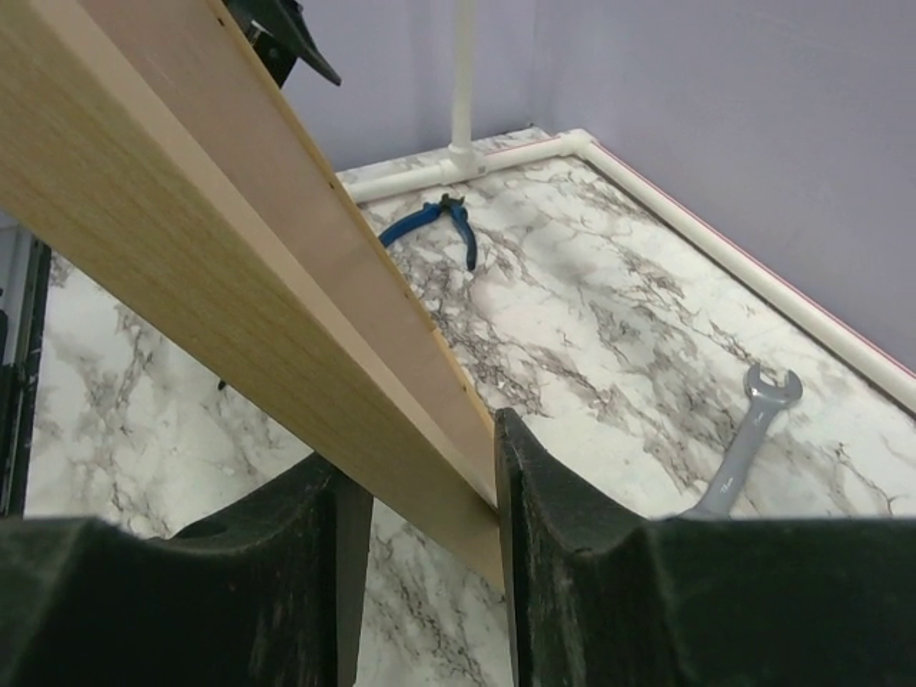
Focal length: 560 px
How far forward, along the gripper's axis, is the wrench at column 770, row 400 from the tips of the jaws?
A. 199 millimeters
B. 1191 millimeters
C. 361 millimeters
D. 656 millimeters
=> A
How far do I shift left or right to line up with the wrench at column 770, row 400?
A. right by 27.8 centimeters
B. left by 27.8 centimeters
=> A
